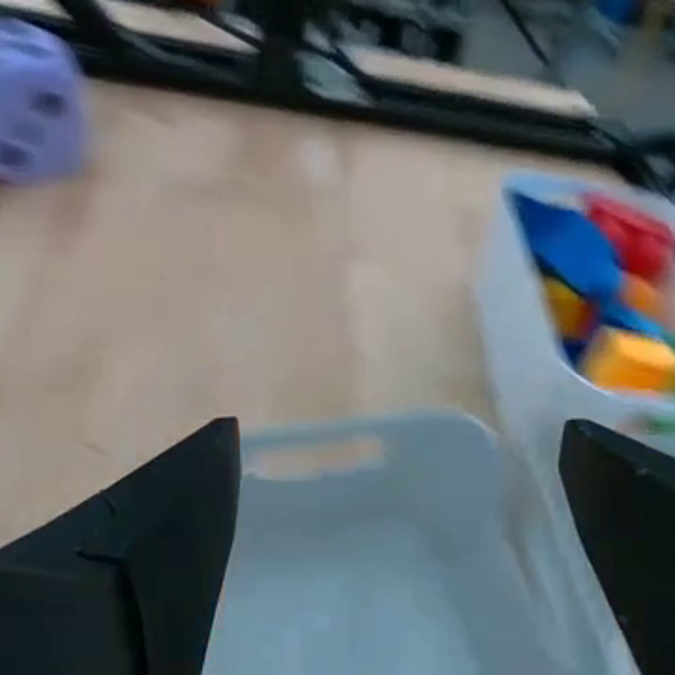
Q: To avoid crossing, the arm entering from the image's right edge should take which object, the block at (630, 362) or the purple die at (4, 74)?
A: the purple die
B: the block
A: B: the block
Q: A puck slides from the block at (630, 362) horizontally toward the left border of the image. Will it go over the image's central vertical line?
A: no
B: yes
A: B: yes
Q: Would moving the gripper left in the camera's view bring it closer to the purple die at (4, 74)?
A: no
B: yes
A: B: yes
